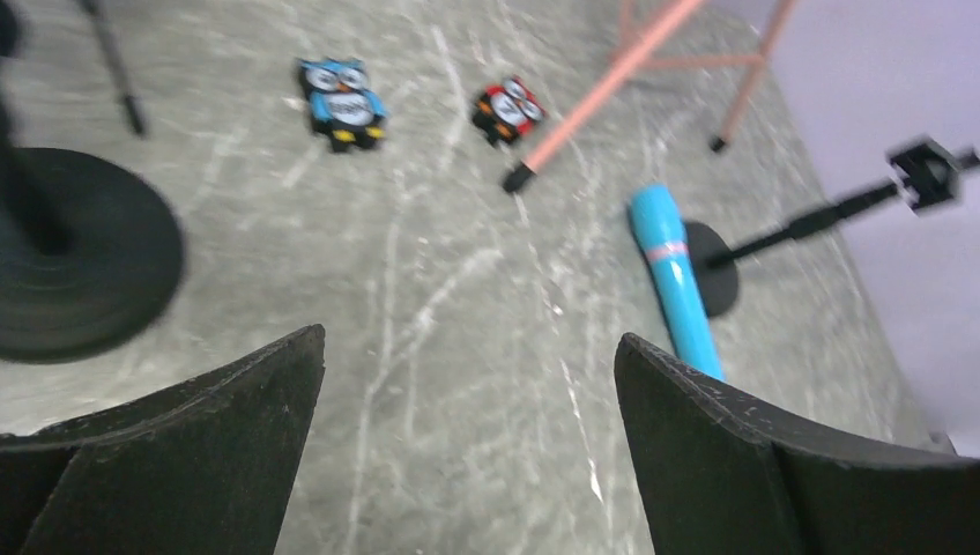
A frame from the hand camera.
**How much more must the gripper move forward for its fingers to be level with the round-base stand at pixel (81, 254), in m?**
roughly 0.087 meters

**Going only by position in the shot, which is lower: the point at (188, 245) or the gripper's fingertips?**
the gripper's fingertips

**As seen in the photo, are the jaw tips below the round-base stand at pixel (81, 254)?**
yes

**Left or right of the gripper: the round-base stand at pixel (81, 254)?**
left

